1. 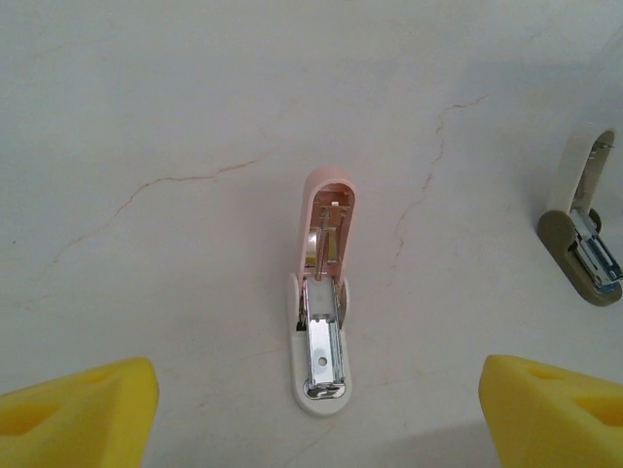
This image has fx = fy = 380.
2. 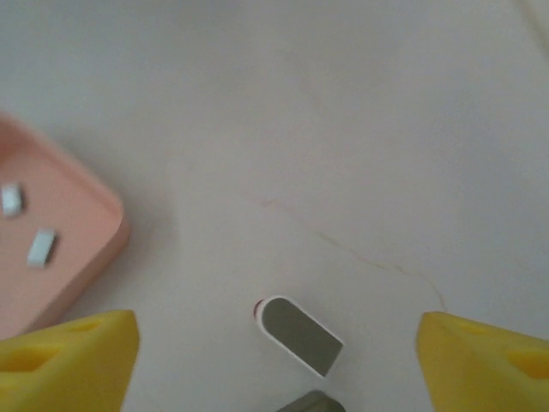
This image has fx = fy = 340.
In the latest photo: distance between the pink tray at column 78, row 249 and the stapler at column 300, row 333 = 167mm
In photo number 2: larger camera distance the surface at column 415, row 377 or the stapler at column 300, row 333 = The surface at column 415, row 377
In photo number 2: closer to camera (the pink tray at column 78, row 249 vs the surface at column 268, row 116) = The pink tray at column 78, row 249
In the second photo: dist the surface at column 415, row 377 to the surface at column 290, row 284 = 113mm
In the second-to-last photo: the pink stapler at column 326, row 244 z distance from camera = 179mm
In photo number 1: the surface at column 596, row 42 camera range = 450mm
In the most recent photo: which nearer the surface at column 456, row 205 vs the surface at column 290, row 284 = The surface at column 290, row 284
